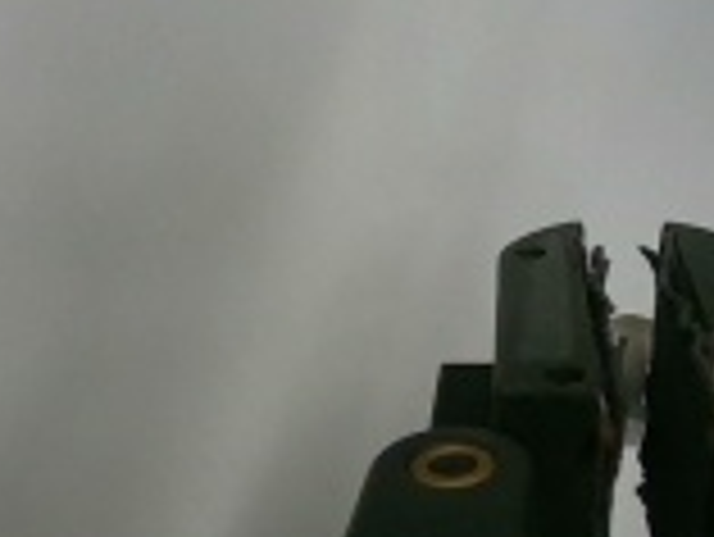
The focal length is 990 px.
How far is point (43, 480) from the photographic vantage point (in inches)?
6.10

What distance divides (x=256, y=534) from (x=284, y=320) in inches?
1.35

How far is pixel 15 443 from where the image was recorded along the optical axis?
0.16m

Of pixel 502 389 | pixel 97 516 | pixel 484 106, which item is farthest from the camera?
pixel 484 106

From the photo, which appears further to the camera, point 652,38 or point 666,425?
point 652,38

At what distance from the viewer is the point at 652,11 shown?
0.19m

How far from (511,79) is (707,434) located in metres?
0.12

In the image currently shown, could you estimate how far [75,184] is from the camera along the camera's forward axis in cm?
17.5

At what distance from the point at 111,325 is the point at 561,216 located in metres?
0.08

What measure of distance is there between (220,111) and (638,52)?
0.261 ft

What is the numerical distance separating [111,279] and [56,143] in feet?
0.09

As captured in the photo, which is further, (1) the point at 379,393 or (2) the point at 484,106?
(2) the point at 484,106

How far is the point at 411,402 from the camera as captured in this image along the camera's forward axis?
15.9cm

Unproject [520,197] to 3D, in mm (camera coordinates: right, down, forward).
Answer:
(29, -13, 173)

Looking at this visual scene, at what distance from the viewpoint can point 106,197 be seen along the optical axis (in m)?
0.17

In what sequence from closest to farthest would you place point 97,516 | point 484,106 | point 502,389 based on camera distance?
1. point 502,389
2. point 97,516
3. point 484,106

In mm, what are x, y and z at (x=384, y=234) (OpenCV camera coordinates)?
(5, -6, 171)

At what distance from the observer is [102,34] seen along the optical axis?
0.616 ft

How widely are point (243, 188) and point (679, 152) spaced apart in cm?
7.9

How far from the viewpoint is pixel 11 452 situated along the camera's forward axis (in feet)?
0.51

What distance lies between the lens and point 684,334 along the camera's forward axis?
0.283 ft

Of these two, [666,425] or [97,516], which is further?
[97,516]

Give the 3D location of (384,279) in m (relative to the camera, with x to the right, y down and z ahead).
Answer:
(0.005, 0.002, 0.167)
